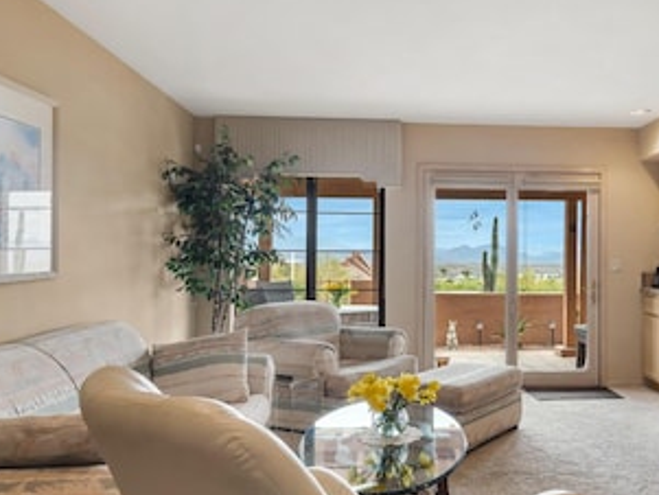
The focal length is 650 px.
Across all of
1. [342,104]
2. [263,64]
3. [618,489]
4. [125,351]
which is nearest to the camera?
[618,489]

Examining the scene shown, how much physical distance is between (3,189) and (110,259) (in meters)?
1.26

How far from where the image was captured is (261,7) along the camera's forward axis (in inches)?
134

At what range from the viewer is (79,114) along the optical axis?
3.96m

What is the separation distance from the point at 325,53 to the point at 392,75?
0.61m

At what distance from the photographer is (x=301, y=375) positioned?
174 inches

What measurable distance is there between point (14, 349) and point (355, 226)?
12.3 feet

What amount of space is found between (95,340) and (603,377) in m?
4.47

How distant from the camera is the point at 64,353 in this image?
126 inches

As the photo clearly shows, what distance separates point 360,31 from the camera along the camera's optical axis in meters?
3.65

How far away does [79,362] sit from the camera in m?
3.25

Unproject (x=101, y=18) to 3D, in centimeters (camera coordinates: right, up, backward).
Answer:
(-114, 119, -372)

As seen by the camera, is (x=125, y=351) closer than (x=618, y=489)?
No

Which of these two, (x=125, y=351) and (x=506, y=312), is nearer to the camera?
(x=125, y=351)

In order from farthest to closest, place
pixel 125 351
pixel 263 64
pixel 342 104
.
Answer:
1. pixel 342 104
2. pixel 263 64
3. pixel 125 351

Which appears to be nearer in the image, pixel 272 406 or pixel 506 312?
pixel 272 406

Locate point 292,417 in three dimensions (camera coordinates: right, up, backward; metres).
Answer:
(-0.21, -1.08, -4.23)

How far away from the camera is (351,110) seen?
224 inches

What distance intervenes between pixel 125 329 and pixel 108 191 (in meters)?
0.91

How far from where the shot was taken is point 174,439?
1.16 metres

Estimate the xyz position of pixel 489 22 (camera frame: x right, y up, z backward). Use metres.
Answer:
(0.85, 1.18, -3.36)

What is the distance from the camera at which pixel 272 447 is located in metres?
1.13

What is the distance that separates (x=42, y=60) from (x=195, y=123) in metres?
2.72
